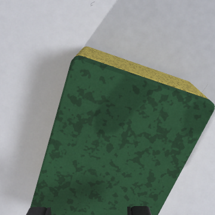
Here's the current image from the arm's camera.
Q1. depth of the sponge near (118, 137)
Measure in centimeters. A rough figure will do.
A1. ~12 cm

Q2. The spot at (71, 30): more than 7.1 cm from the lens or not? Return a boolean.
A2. True

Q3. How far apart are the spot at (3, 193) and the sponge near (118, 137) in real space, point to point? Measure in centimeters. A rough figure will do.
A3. ~12 cm

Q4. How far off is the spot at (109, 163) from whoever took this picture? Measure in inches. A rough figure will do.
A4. ~5 in

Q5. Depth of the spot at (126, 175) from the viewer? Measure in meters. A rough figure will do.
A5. ~0.13 m

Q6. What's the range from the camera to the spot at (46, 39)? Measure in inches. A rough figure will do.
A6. ~6 in

